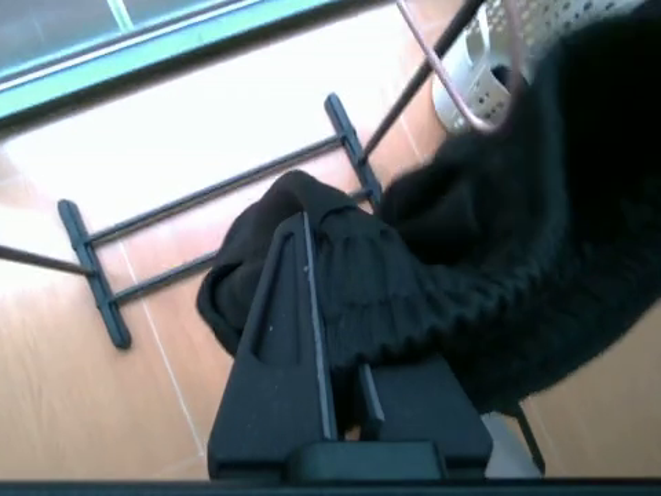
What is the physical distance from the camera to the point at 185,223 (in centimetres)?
113.9

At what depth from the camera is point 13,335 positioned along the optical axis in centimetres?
103.2

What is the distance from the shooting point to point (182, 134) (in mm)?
1173

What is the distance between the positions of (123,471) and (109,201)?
666 millimetres

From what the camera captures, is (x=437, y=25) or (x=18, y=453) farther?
(x=437, y=25)

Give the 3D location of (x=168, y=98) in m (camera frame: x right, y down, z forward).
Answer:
(-0.441, -0.407, 1.185)

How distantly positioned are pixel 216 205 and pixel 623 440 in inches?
48.14

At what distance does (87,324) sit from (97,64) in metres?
0.68

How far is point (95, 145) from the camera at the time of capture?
113.3 centimetres

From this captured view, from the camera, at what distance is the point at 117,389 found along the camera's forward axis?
1.05 meters

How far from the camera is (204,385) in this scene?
108.7 cm

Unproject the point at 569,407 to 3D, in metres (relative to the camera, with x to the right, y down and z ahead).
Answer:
(0.618, 0.415, 1.226)

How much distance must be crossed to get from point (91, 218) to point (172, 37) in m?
0.53

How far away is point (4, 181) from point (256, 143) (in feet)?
2.17

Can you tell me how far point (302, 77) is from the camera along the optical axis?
1.25 meters

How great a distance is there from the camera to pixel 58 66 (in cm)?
109.7

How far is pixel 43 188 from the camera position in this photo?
109.5 centimetres

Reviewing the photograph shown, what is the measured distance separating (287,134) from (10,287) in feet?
2.67

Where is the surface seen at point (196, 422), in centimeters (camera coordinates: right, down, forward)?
(-32.9, 42.6, 106.7)
